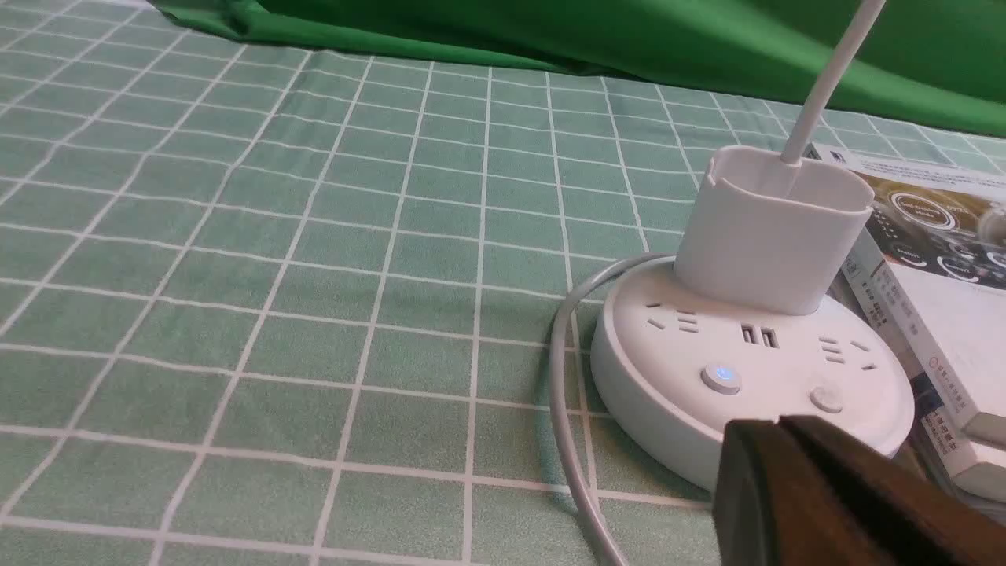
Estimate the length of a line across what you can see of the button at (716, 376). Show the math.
Actual size ~ 1.6 cm
Edge pixels: (702, 369), (739, 388)
Apparent size = sqrt((739 - 702)**2 + (388 - 369)**2) = 42 px
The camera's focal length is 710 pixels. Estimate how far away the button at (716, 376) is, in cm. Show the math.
Distance from the camera = focal length * actual size / apparent size = 710 * 1.6 / 42 = 27.0 cm
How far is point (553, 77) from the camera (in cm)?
61.1
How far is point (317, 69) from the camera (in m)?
0.569
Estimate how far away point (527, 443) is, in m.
0.290
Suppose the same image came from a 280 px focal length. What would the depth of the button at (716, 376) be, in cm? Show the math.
Distance from the camera = focal length * actual size / apparent size = 280 * 1.6 / 42 = 10.7 cm
